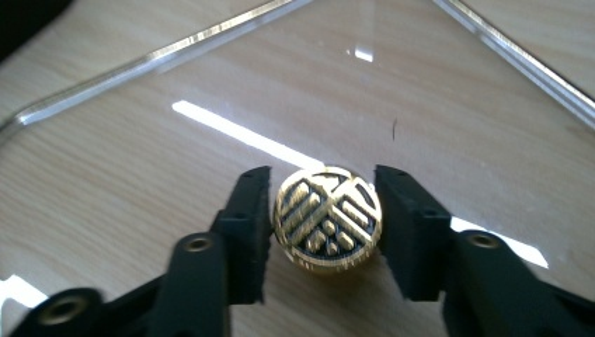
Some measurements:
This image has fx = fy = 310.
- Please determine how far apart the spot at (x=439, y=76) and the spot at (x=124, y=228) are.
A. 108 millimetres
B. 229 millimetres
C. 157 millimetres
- C
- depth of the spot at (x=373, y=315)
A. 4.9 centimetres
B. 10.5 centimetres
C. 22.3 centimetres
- B
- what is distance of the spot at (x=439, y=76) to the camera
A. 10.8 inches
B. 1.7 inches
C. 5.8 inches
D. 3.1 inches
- C
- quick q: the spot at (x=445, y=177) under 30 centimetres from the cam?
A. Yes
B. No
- A
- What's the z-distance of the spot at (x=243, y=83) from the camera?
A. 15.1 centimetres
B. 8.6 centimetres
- A
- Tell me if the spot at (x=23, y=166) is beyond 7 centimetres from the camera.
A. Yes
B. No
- A
